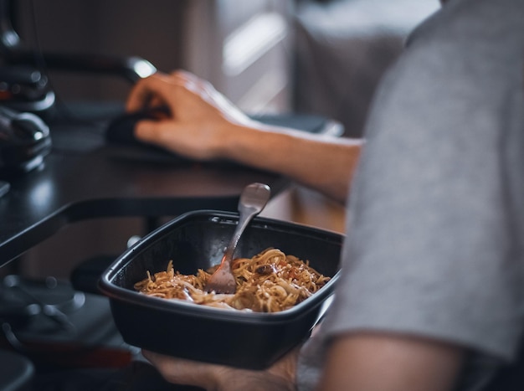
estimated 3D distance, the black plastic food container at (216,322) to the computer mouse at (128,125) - 54.2 cm
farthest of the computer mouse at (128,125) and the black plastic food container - The computer mouse
